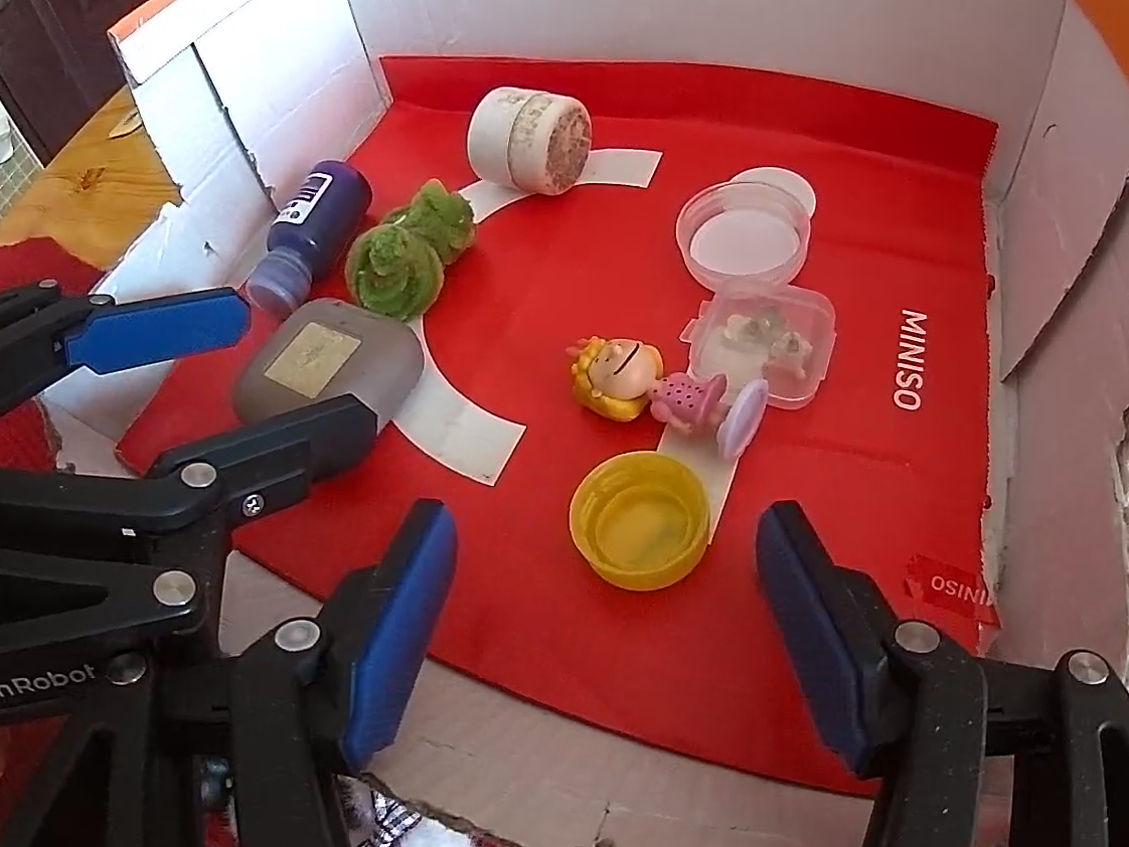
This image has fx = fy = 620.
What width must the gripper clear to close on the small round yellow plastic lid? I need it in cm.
3.0 cm
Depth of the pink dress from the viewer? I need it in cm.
14.4 cm
